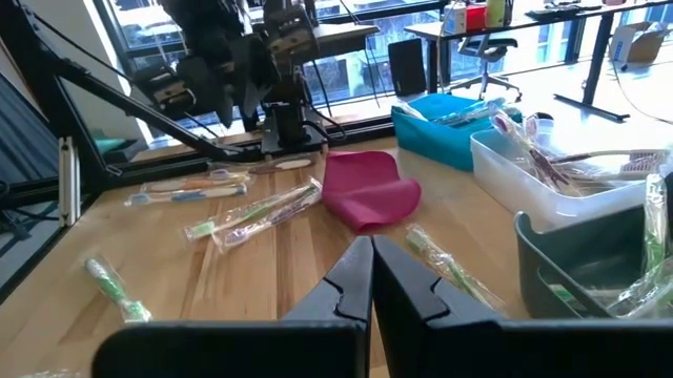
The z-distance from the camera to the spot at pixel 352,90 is 3.6 m.
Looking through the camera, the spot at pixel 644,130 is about 2.2 m away.
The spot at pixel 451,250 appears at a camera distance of 0.4 m.
